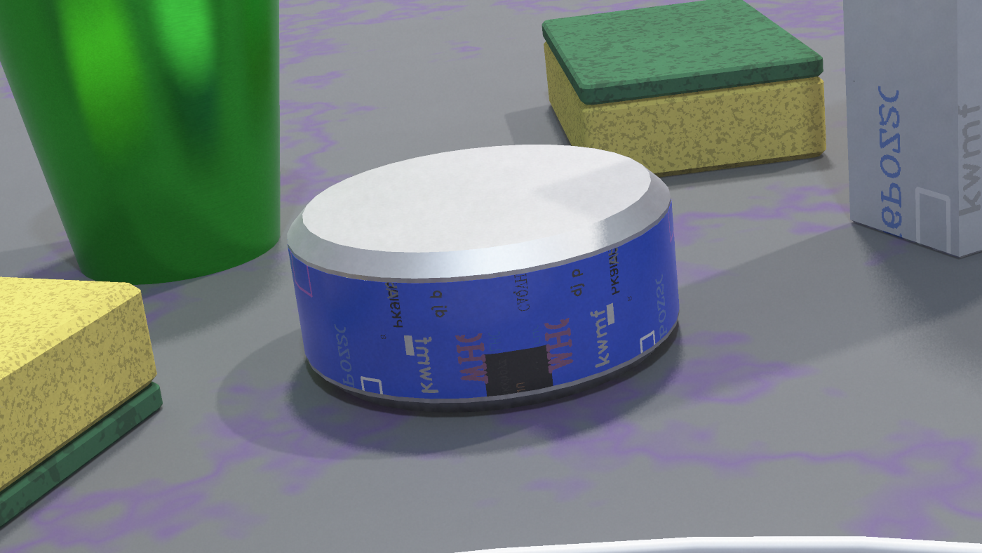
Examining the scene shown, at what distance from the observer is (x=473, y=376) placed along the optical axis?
1.022 feet

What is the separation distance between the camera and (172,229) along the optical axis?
0.412 metres

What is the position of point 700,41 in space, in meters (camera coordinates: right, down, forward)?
(0.066, -0.074, 0.488)

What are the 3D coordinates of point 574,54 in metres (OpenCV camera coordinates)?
(0.026, -0.070, 0.490)

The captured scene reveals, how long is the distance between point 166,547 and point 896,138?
0.668 ft

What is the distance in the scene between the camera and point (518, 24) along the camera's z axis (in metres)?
0.713

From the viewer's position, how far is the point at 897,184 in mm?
383

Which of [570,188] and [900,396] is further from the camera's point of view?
[570,188]

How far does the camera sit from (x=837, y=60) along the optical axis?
1.892 feet

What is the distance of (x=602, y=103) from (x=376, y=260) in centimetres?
15.7

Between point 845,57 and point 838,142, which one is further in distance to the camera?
point 838,142

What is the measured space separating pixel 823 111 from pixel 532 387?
0.184 meters

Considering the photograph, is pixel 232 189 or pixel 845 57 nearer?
pixel 845 57

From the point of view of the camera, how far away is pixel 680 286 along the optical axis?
373 millimetres

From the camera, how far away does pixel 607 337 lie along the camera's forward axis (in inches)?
12.48

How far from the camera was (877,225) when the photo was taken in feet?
1.292

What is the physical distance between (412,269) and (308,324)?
3.7cm
